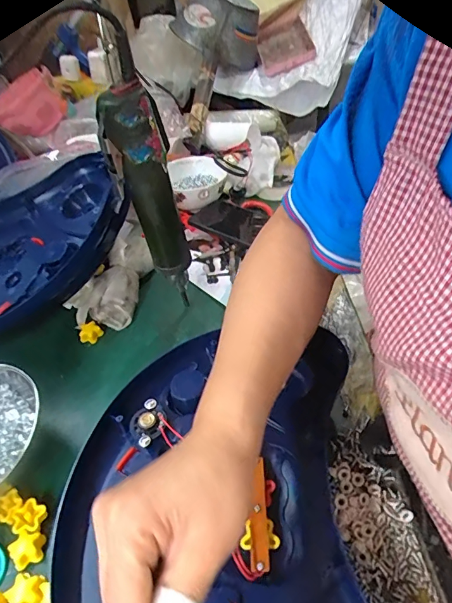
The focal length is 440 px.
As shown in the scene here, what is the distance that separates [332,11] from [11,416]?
1036 millimetres

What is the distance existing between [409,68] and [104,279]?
387mm

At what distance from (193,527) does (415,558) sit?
20.2 cm

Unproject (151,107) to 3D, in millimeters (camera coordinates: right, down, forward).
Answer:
(-64, -167, 376)

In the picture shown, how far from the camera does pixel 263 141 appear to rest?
80.6 centimetres

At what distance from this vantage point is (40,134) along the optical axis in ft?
2.406

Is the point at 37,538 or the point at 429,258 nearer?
the point at 429,258

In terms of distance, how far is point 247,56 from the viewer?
932mm

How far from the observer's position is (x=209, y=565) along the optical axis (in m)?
0.199

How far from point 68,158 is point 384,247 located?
1.415 ft

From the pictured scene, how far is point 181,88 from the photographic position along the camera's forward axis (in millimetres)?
938

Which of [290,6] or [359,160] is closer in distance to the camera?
[359,160]

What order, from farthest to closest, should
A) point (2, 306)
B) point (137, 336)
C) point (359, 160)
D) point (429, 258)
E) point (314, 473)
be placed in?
point (137, 336) → point (2, 306) → point (314, 473) → point (359, 160) → point (429, 258)

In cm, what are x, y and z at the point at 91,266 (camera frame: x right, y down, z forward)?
(-14.6, -3.8, 47.4)

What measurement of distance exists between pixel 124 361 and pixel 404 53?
14.67 inches

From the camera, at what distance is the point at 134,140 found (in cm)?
36.8

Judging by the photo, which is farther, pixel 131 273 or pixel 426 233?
pixel 131 273

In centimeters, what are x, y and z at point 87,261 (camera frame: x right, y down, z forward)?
(-14.7, -4.2, 46.2)

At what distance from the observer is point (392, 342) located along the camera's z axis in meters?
0.250

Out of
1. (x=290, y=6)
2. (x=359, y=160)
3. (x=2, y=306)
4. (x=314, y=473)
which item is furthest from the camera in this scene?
(x=290, y=6)

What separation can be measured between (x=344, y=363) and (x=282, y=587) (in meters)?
0.181

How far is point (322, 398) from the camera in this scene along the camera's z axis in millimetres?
372

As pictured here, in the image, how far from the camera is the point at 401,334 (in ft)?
0.801
